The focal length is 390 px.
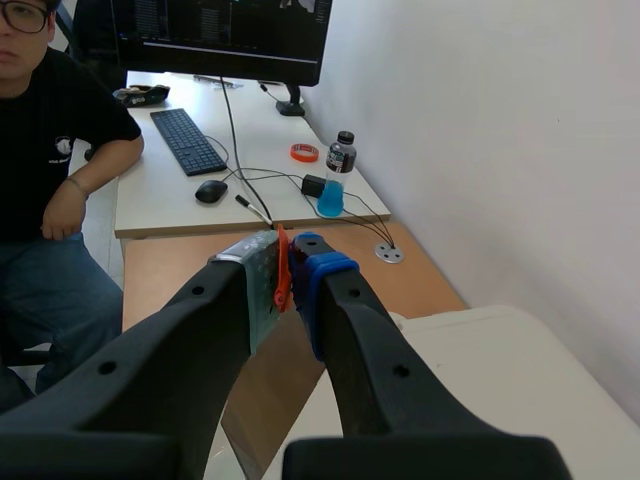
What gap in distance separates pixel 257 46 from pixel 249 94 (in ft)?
1.331

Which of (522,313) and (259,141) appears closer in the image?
(522,313)

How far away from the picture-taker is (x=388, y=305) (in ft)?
2.733

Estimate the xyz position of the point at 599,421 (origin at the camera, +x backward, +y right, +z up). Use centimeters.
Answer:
(-44.0, 31.2, -21.0)

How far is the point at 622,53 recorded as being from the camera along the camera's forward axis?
0.545m

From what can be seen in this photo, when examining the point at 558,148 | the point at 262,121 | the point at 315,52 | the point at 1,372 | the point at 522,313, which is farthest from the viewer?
the point at 262,121

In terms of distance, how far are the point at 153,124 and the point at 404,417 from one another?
1.371 meters

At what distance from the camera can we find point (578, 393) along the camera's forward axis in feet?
1.532

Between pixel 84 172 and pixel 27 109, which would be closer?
pixel 27 109

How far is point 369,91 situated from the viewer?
3.860 ft

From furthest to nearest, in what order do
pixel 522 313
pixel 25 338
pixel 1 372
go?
pixel 25 338 → pixel 1 372 → pixel 522 313

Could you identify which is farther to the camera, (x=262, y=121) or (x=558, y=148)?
(x=262, y=121)

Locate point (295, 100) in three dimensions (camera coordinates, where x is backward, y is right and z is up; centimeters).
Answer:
(-152.5, -12.0, 53.5)

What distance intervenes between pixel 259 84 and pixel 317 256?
1.729 meters

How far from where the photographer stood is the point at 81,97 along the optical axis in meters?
0.875

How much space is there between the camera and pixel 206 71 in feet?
3.957

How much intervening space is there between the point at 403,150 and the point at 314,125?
0.635 meters

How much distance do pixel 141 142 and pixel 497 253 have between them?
0.935m

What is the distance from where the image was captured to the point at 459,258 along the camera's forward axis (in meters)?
0.890

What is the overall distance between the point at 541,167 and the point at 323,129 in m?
0.967

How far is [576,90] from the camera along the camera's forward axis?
60.8cm

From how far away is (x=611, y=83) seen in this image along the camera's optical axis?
56.0 centimetres

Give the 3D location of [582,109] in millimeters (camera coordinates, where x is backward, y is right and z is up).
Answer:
(-603, 400, 200)
